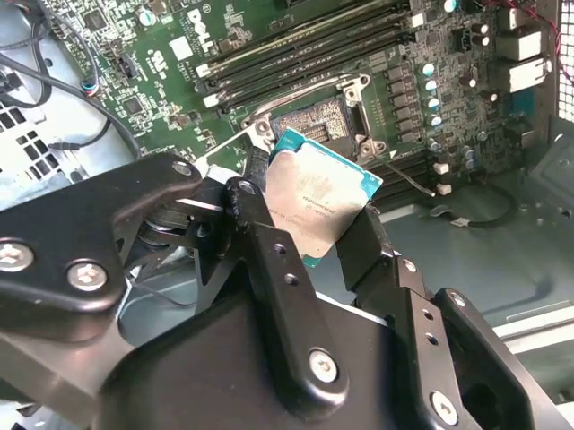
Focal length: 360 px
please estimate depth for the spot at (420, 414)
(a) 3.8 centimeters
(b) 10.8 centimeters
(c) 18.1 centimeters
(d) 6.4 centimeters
d

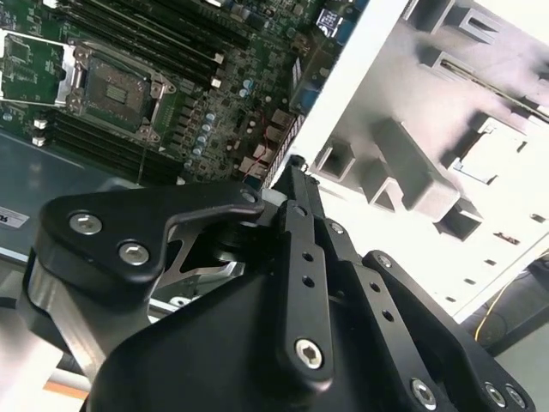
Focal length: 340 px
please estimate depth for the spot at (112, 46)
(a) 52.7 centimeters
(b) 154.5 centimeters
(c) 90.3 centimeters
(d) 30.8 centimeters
d

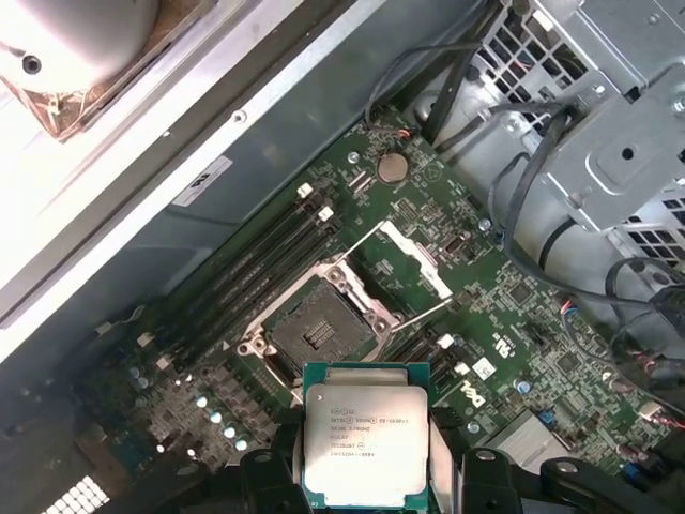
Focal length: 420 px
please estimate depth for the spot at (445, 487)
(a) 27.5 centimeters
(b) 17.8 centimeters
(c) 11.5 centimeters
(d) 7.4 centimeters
c

